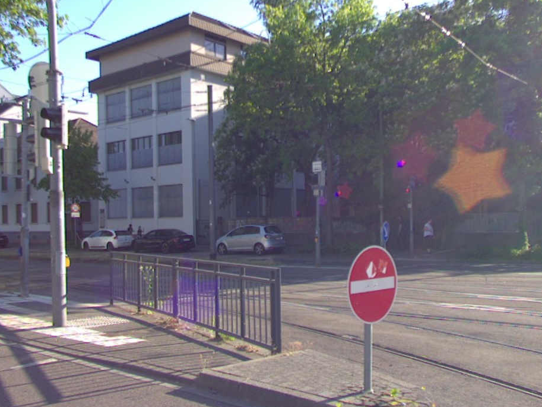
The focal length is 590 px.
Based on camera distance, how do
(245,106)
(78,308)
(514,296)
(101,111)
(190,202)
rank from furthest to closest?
(101,111) > (190,202) > (245,106) > (514,296) > (78,308)

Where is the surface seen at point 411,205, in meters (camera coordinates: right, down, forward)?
(7.15, 0.12, 30.39)

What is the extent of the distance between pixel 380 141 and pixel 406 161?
5.06 m

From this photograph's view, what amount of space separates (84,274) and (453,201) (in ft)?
59.0

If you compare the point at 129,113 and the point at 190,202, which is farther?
the point at 129,113

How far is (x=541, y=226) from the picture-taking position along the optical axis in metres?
27.3

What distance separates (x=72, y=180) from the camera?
4314 cm

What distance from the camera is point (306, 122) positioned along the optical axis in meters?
27.1

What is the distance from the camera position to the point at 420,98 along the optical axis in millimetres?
25414

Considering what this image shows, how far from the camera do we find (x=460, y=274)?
1678cm

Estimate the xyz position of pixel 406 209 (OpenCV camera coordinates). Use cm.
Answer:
(698, 32, 3059)

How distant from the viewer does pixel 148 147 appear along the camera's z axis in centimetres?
4428

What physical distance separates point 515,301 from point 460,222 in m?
18.8

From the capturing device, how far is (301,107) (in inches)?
1158

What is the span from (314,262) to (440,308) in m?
13.2

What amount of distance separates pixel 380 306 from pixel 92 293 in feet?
22.2

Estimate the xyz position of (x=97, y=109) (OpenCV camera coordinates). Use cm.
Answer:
(-1416, -746, 4810)

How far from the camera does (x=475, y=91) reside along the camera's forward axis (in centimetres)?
2505

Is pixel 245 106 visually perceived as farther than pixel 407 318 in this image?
Yes

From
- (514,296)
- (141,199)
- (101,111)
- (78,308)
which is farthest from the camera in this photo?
(101,111)

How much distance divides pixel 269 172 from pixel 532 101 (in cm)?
1574

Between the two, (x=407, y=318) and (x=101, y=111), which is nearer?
(x=407, y=318)

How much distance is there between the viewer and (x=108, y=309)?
1023 cm
